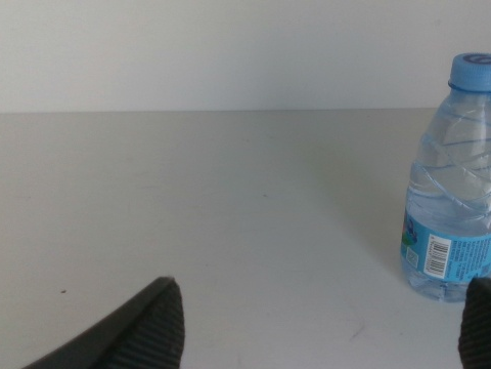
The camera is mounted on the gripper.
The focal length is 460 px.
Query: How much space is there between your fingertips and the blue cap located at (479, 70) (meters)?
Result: 0.183
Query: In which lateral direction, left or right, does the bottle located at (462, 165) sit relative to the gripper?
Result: right
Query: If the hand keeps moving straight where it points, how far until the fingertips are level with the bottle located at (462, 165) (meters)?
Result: 0.158
